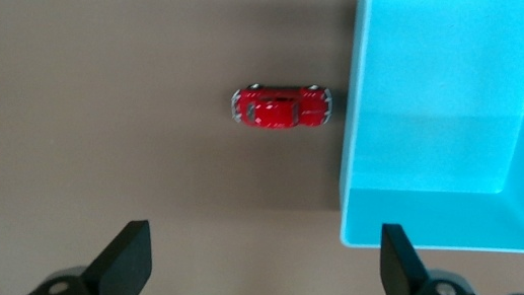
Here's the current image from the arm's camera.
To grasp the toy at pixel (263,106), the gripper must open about 4.7 cm.
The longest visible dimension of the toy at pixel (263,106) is 11.7 cm.
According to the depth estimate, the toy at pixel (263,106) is 44.2 cm from the camera.
